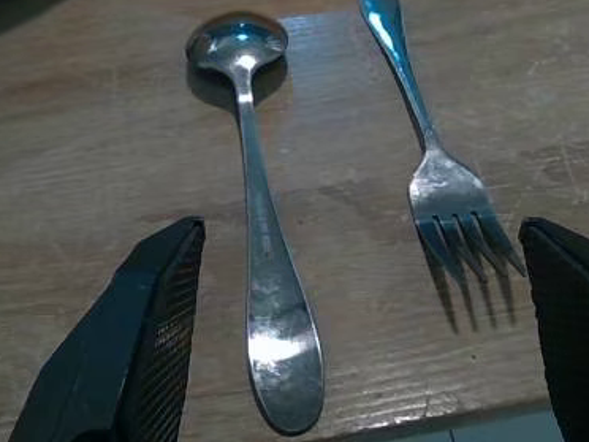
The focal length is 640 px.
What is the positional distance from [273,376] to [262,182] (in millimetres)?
66

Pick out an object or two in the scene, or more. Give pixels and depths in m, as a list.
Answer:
- spoon (257, 244): 0.196 m

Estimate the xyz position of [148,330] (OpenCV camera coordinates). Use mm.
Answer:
(-18, 13, 81)

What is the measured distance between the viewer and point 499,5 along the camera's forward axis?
26.9cm

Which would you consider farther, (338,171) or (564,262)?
(338,171)

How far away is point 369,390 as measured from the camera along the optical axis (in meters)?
0.166

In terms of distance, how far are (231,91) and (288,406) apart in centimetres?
12.7

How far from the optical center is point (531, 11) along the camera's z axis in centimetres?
26.5

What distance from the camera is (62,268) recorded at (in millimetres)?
198

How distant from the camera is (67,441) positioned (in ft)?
0.222

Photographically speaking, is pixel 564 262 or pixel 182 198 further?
pixel 182 198

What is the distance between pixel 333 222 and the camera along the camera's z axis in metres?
0.199

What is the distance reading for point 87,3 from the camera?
0.295 meters

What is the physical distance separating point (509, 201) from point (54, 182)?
0.494ft

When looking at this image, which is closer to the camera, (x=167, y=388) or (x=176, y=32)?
(x=167, y=388)

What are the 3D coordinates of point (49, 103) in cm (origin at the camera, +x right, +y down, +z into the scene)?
(-9.6, -4.6, 24.8)

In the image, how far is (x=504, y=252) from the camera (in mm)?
187
